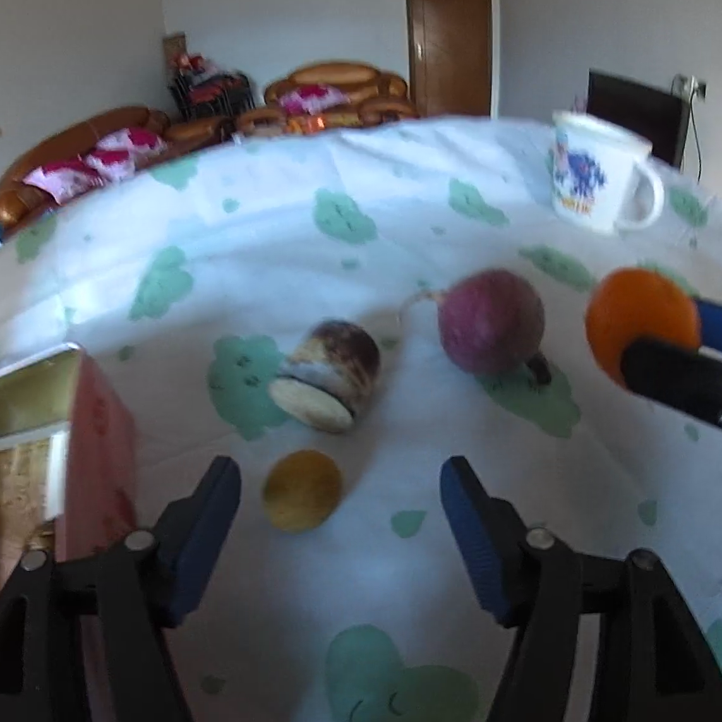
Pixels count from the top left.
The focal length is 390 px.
1. A gripper sweeps horizontally across the image from the right edge to the left edge. Which does it pass first, the small yellow fruit at (303, 490) or the purple round fruit at (493, 329)?
the purple round fruit
2. If the camera panned left, would the purple round fruit at (493, 329)'s distance from the centre of the view grow?
yes
